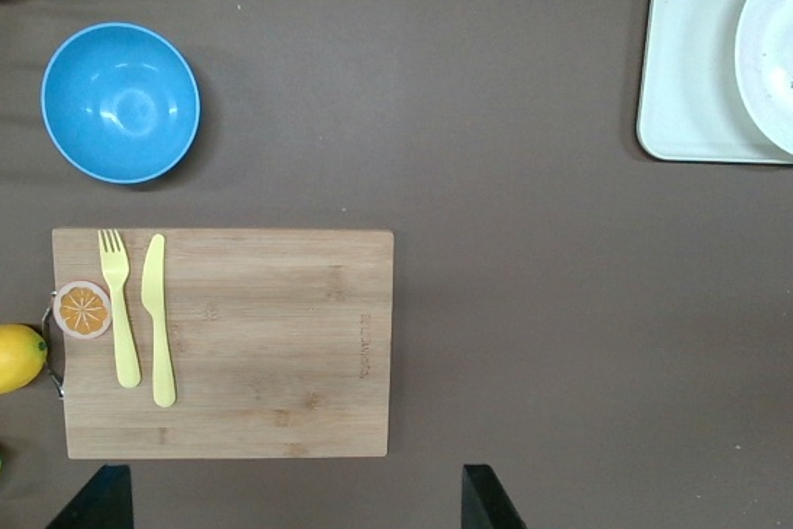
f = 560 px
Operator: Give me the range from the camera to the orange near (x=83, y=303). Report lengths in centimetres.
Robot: 54.6
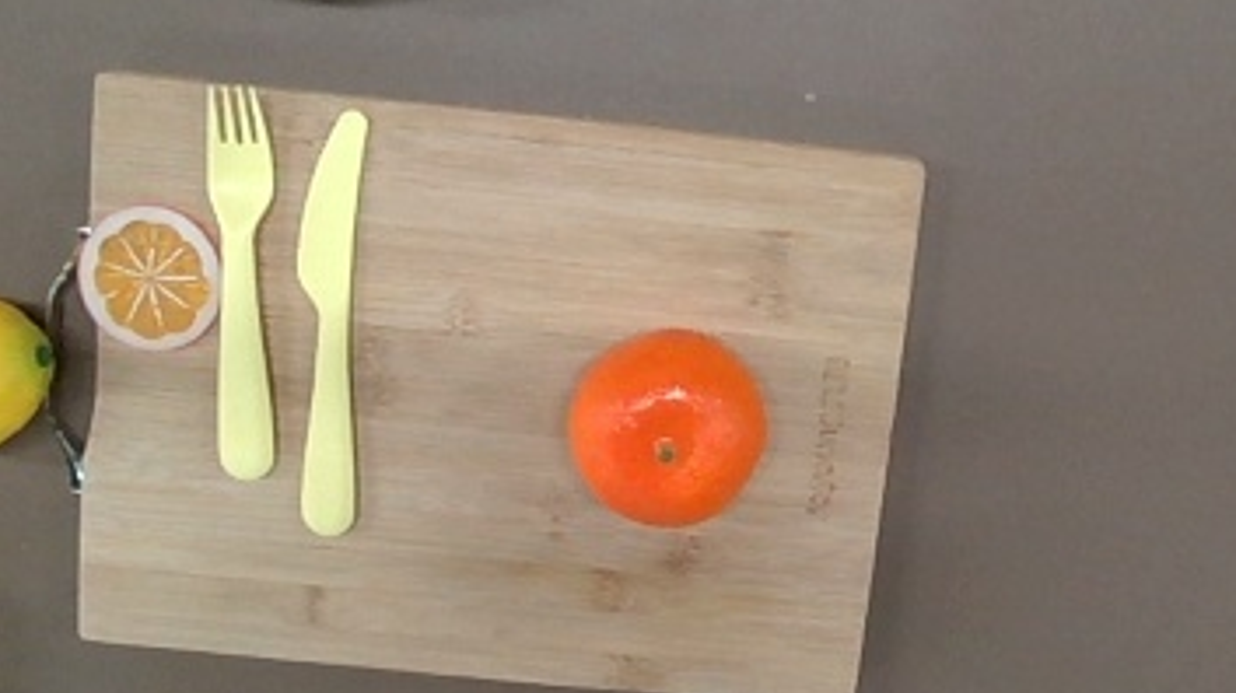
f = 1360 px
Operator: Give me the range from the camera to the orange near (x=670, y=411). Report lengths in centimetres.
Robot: 50.1
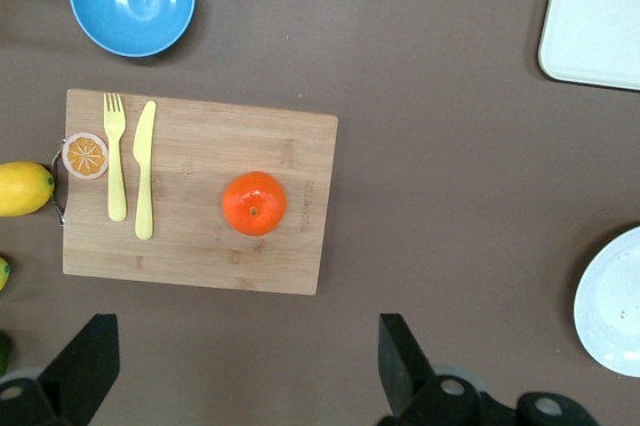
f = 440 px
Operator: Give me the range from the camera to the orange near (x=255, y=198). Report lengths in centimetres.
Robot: 50.1
